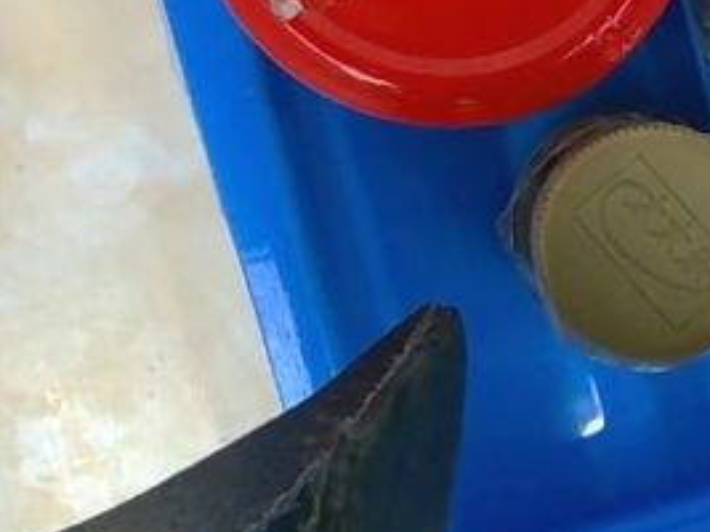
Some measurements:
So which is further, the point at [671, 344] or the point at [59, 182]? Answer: the point at [59, 182]
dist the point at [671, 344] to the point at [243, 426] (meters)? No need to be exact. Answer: 0.18 metres
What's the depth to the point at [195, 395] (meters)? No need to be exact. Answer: 0.30 metres
